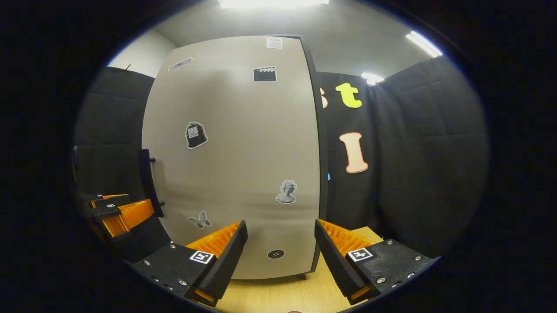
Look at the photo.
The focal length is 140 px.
How much deeper does the spot at pixel (x=353, y=84) sit in the image than the spot at pixel (x=386, y=221) (centimeters)? Round it. Digits only. Answer: 26
i need the depth for the spot at pixel (x=377, y=130)
(Unit: centimeters) Round it. Digits only. Answer: 82
the depth at the spot at pixel (x=331, y=148) (centimeters)? Round it. Digits only. Answer: 81
Is the spot at pixel (x=337, y=242) farther from the camera than the spot at pixel (x=386, y=154), or is it the other way around? Answer: spot at pixel (x=386, y=154)
What is the true 3D distance from the spot at pixel (x=331, y=148) to the spot at pixel (x=386, y=154) (centimeters)? Round it. Digits only. Answer: 41
How far is the spot at pixel (x=363, y=164) from where the picture was taken (centimeters)? Round it. Digits only. Answer: 78
So how far is the spot at pixel (x=386, y=221) from the spot at pixel (x=363, y=164) (centimeters)? Round it. Digits only. Answer: 52
